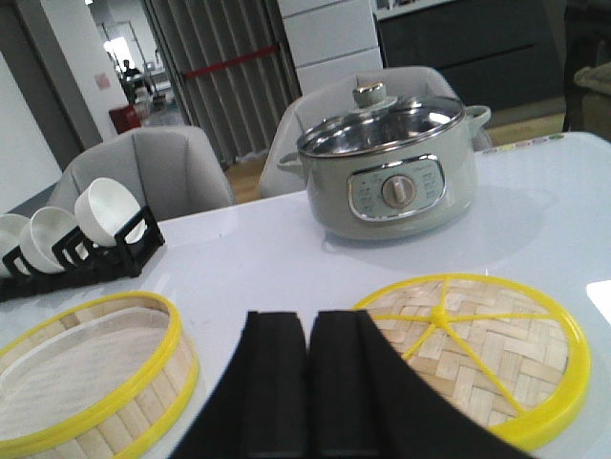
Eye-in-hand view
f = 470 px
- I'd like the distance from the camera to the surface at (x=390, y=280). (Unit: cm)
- 55.9 cm
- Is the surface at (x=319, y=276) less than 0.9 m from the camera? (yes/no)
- Yes
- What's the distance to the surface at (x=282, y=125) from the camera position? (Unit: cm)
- 104.7 cm
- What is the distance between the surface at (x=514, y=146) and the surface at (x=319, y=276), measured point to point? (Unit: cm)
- 46.5 cm
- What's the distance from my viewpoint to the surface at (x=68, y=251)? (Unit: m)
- 0.774 m
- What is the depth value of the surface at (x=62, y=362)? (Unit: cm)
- 53.0 cm
